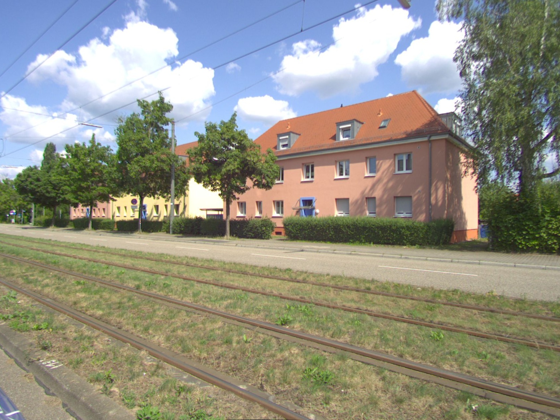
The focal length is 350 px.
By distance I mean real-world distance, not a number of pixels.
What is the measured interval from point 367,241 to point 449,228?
4.64 m

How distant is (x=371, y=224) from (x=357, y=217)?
4.98m

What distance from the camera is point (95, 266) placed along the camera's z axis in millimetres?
10572

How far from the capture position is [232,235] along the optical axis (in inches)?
1097

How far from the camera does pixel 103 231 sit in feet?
145

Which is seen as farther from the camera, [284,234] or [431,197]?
[284,234]

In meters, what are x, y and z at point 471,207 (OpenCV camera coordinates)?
(14.49, -0.20, 27.35)

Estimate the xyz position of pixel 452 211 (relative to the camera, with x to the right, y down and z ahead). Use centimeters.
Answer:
(1099, 11, 2300)

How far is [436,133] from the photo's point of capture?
22176mm

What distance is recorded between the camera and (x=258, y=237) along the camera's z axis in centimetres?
2618

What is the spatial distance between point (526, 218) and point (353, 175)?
11.6 metres

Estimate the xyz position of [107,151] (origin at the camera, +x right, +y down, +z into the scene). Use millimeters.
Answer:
(-18356, -6079, 36231)

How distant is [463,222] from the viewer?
25.3m

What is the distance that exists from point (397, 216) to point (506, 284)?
15.5 meters

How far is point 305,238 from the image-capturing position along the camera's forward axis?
2376cm

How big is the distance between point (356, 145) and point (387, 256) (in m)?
11.7

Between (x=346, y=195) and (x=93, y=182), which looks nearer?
(x=346, y=195)

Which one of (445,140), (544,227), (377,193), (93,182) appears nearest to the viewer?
(544,227)

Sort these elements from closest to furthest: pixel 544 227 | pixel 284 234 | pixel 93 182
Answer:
pixel 544 227 → pixel 284 234 → pixel 93 182

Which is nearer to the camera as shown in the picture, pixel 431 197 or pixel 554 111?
pixel 554 111

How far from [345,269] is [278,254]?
20.6 feet

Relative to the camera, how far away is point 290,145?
100ft

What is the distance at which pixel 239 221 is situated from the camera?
109ft
